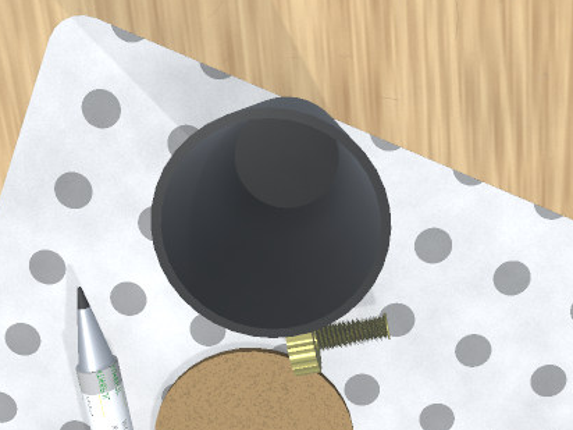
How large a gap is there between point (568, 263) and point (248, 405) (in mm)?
156

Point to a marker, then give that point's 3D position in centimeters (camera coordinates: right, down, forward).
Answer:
(105, 395), at (-8.0, 7.9, 34.0)

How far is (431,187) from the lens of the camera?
0.325m

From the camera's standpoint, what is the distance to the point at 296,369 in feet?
1.055

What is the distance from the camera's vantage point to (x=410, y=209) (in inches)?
12.91

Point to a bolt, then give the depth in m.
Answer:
(326,337), 0.326 m

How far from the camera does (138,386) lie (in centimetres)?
35.8

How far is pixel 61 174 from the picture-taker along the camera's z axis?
0.331m

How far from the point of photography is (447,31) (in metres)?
0.307

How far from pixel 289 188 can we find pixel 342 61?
56 millimetres

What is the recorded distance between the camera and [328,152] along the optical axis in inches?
12.55

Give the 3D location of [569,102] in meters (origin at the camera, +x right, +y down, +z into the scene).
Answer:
(0.115, -0.046, 0.313)

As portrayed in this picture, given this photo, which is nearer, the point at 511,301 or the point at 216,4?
the point at 216,4

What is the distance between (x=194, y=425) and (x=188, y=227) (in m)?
0.141

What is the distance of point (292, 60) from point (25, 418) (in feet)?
0.683

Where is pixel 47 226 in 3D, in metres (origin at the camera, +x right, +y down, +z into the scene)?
(-0.103, 0.005, 0.338)

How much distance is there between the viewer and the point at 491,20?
30.5 centimetres

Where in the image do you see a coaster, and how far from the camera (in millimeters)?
[252, 418], 355 millimeters

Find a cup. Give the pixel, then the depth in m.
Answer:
(271, 220), 0.312 m
